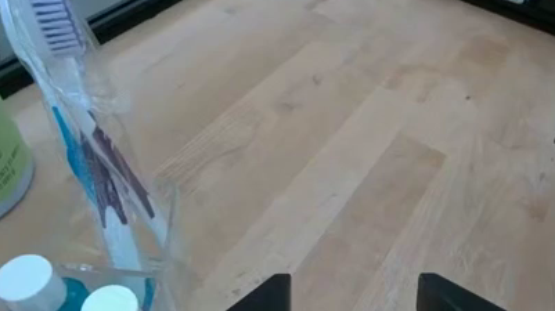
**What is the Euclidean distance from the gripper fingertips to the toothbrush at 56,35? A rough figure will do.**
18 cm

